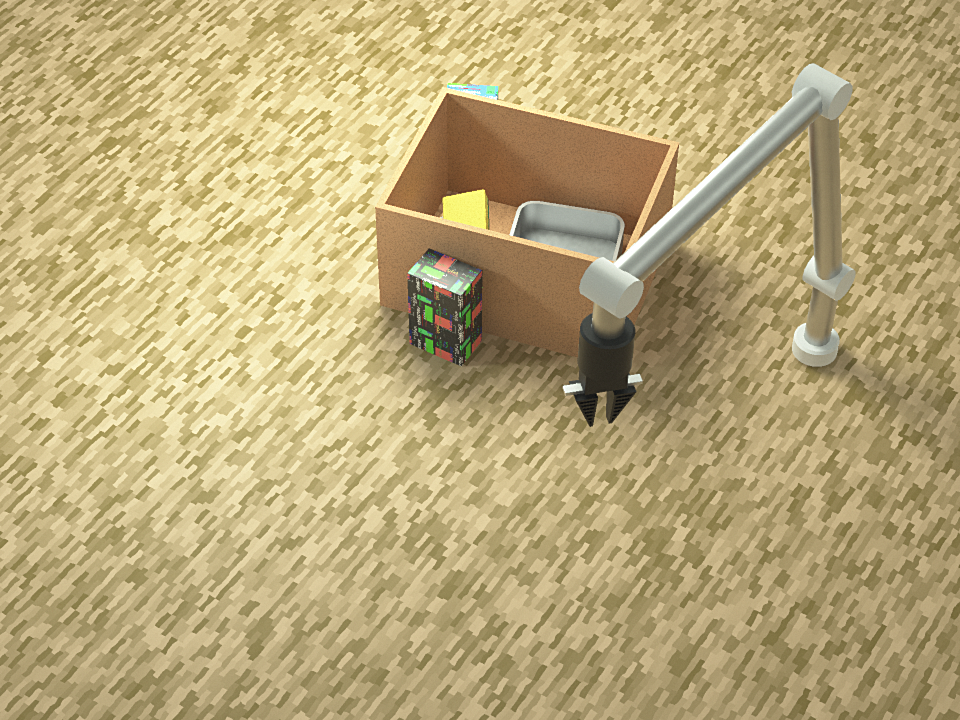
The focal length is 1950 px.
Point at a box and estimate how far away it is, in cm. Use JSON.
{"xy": [445, 306], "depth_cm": 298.5}
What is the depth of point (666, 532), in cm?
285.3
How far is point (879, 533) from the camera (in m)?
2.854
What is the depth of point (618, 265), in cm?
241.5
